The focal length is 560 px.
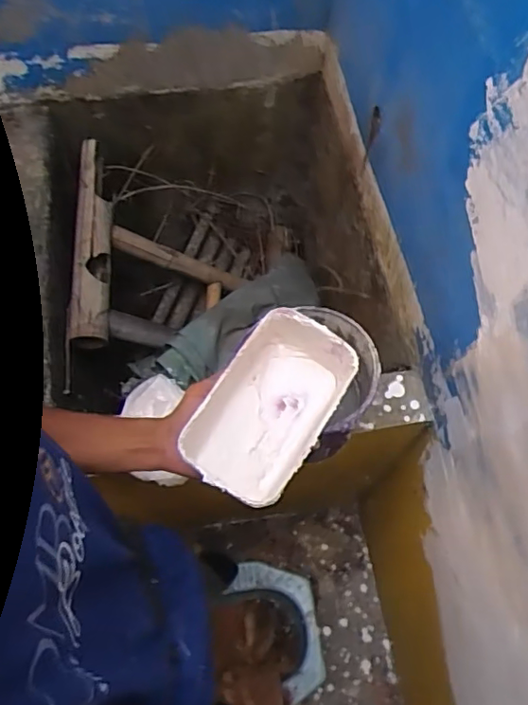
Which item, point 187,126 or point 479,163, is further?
point 187,126

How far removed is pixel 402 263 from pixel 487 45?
44.1 cm

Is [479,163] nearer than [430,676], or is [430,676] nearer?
[479,163]

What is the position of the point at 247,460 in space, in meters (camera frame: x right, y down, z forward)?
(-0.017, 0.112, 0.585)

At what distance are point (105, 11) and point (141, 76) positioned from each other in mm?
156

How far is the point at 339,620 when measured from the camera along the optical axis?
1.48 metres

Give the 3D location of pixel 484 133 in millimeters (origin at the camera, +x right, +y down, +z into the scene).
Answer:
(248, -246, 629)

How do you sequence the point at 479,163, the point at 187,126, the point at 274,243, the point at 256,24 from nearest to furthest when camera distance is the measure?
1. the point at 479,163
2. the point at 256,24
3. the point at 187,126
4. the point at 274,243

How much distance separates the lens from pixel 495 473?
75.7 cm

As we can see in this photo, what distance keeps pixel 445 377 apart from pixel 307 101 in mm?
861

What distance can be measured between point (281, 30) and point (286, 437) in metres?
0.94

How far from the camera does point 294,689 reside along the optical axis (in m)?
1.39

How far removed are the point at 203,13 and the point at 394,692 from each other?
1631mm

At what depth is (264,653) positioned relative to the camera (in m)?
1.47

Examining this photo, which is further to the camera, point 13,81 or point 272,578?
point 272,578

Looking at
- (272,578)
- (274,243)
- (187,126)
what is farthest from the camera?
(274,243)

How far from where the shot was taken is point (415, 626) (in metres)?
1.46

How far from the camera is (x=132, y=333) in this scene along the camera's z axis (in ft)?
3.98

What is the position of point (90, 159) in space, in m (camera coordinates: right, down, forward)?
(-0.393, -0.435, 1.268)

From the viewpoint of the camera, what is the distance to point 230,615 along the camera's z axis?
60.82 inches

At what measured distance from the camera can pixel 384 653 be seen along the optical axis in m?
1.46

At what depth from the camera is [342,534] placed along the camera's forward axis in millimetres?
1574

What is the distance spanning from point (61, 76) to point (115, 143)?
0.593ft
